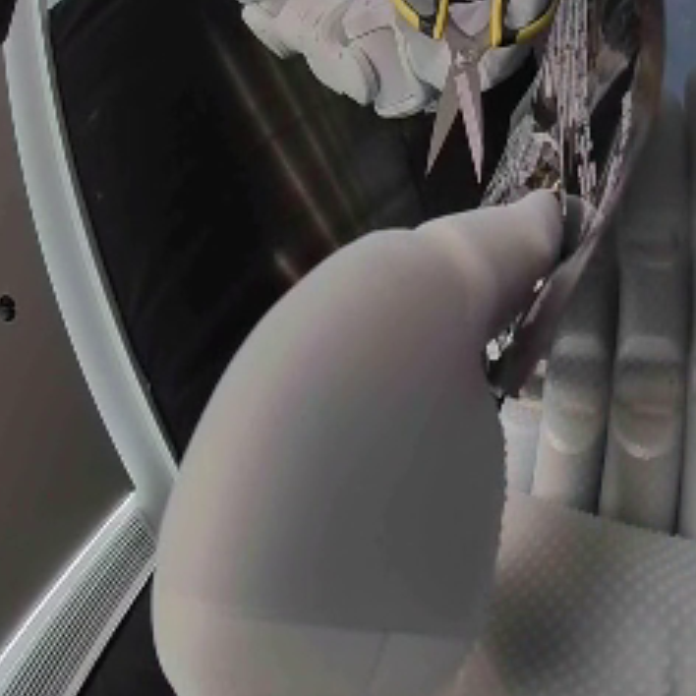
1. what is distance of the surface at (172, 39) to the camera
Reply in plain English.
The depth is 1.24 m.
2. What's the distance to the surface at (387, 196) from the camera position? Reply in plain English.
About 1.31 m.
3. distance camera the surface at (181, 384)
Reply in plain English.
About 1.52 m.
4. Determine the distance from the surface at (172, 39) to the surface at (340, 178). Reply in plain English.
0.75 m
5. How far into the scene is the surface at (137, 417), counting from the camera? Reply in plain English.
Close to 1.44 m.
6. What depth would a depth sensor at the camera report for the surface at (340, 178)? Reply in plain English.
About 1.32 m from the camera.
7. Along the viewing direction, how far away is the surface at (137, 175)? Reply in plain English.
Estimated at 1.34 m.
